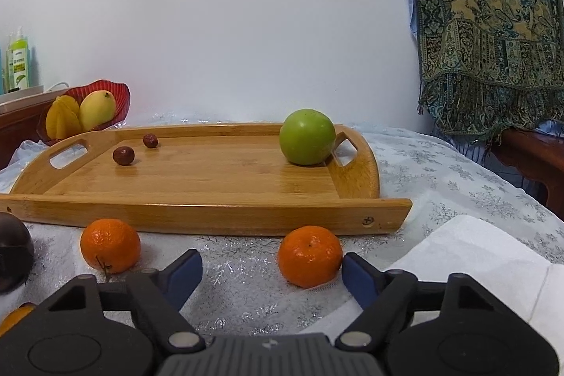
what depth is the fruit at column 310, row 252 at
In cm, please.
15.3 centimetres

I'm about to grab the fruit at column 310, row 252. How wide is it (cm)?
3.6 centimetres

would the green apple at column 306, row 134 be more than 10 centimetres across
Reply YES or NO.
NO

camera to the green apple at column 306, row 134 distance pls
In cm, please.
28.4 centimetres

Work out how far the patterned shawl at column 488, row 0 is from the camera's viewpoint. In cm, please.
49.1 centimetres

